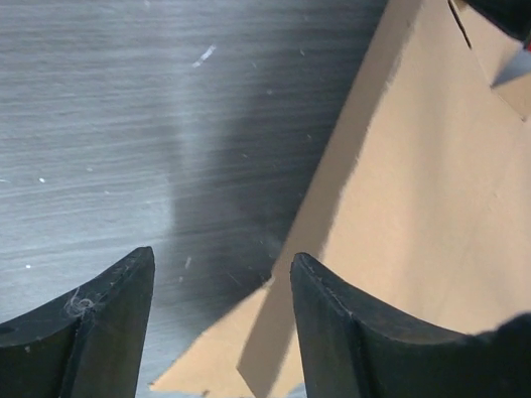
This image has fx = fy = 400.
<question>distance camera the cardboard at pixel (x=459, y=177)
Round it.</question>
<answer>38 cm</answer>
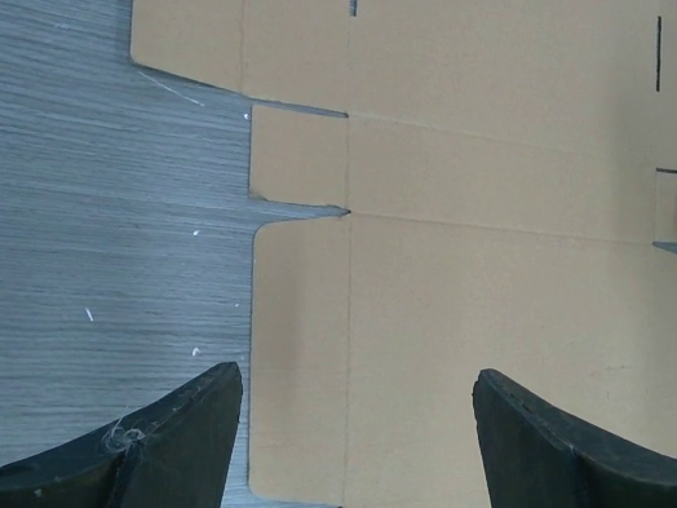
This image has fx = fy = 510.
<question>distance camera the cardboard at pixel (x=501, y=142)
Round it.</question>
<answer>35 cm</answer>
